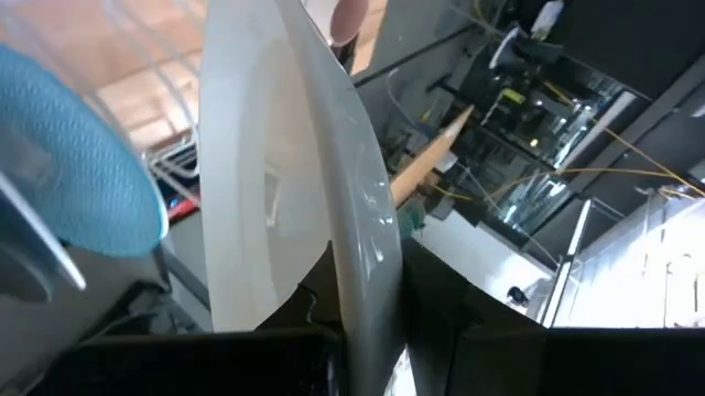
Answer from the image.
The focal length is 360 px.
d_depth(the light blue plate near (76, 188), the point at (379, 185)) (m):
0.15
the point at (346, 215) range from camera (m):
0.07
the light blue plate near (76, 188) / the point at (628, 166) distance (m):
4.93
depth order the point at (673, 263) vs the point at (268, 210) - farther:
point at (673, 263)
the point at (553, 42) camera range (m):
3.54
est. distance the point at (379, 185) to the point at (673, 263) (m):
4.23
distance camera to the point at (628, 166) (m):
3.93
